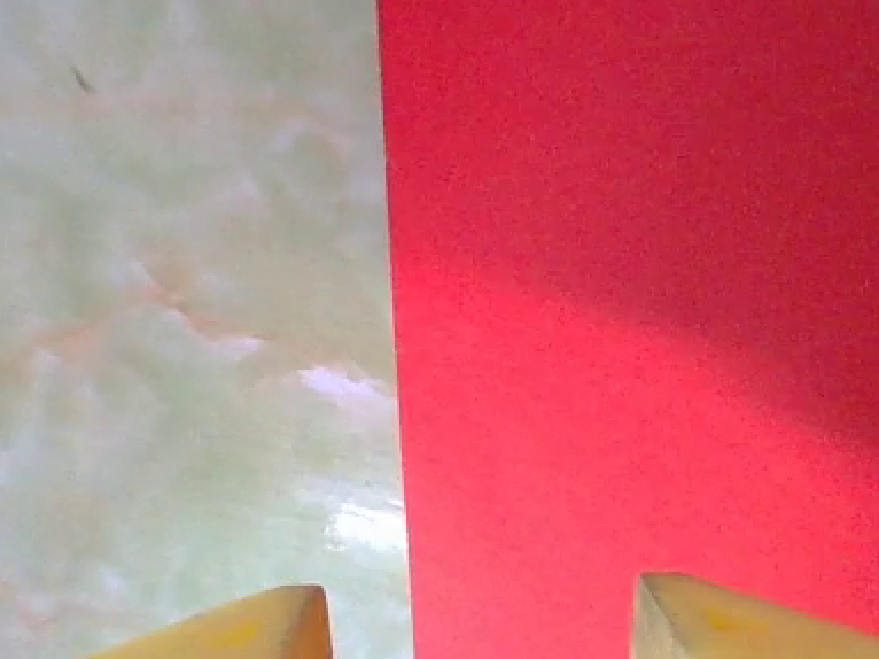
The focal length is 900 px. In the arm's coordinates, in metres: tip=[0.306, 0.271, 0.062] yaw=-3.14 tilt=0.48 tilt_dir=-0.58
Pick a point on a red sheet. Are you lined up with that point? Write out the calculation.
Red sheet: at (765, 26)
Where the gripper would land: (603, 454)
Offset right in the image ≈ 0.021 m
Offset up in the image ≈ 0.063 m
Image right, in the arm's axes = (cos(yaw), sin(yaw)) = (cos(-3.14), sin(-3.14)) = (-1.000, -0.002)
Image up, in the arm's axes = (-sin(yaw), cos(yaw)) = (0.002, -1.000)
Move = offset right * image right + offset up * image up = 0.021 * (-1.000, -0.002) + 0.063 * (0.002, -1.000) = (-0.021, -0.063) m
New position = tip + move = (0.306, 0.271) + (-0.021, -0.063) = (0.285, 0.208) m
Length of the move = sqrt((-0.021)^2 + (-0.063)^2) = 0.066 m
Lined up (within 0.02 m)? 0.066 >= 0.02, so no
